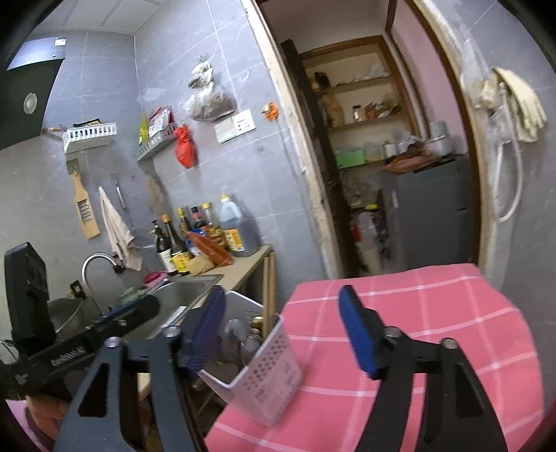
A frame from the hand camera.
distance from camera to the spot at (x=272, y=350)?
Roughly 0.216 metres.
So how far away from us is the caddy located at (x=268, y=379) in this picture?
The depth is 0.203 metres.
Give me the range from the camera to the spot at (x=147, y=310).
Estimated at 0.135 metres.
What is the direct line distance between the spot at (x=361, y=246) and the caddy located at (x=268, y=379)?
Roughly 1.580 metres.
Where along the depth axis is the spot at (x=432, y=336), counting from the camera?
It's 0.243 metres away.
